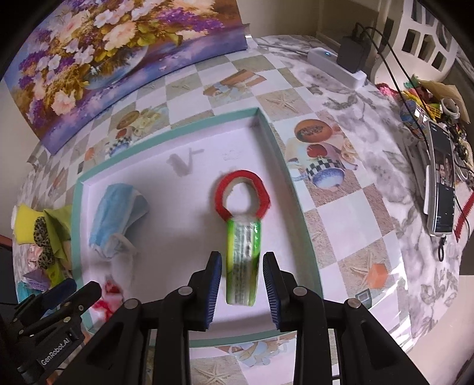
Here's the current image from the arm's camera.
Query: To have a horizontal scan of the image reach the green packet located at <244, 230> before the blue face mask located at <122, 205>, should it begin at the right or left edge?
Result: right
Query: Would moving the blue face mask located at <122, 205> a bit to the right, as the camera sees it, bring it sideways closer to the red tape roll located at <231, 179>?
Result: yes
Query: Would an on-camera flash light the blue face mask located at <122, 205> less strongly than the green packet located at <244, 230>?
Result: yes
